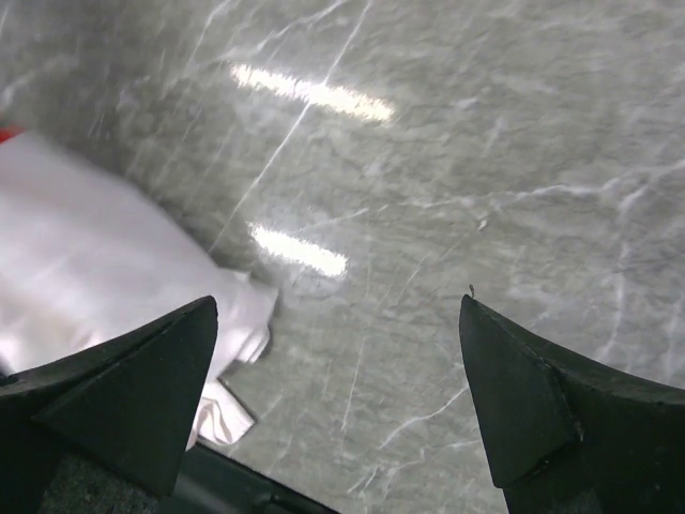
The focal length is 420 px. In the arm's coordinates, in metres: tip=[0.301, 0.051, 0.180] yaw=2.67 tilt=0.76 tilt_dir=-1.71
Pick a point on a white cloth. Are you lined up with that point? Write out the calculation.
White cloth: pixel (96, 262)
Spot straight below the gripper: (413, 243)
Error right in the image: about -0.238 m
Error up in the image: about -0.018 m
Image right, in the arm's axes = (cos(yaw), sin(yaw)) = (cos(2.67), sin(2.67)) = (-0.891, 0.454)
Image up, in the arm's axes = (-sin(yaw), cos(yaw)) = (-0.454, -0.891)
Move = error right * image right + error up * image up = -0.238 * (-0.891, 0.454) + (-0.018) * (-0.454, -0.891) = (0.220, -0.092) m
New position = tip + move = (0.301, 0.051) + (0.220, -0.092) = (0.521, -0.041) m
Length of the move = sqrt(0.220^2 + (-0.092)^2) = 0.238 m
Lined up (within 0.02 m)? 0.238 >= 0.02, so no
